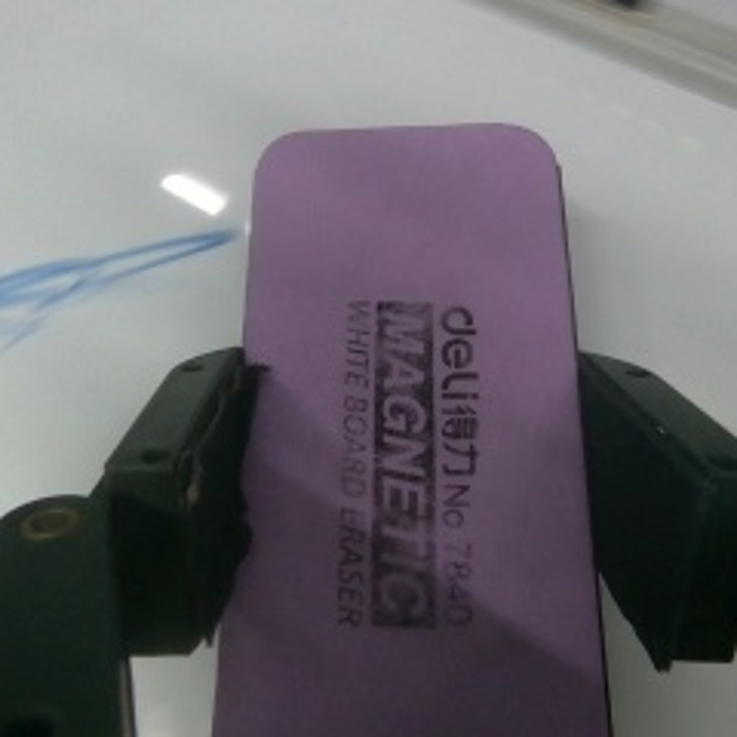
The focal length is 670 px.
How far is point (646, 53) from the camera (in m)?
0.145
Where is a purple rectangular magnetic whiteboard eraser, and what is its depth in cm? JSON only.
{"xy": [409, 631], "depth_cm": 7.7}
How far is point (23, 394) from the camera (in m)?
0.131
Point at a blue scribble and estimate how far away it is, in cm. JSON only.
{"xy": [4, 308], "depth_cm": 13.7}
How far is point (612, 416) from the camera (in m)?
0.077
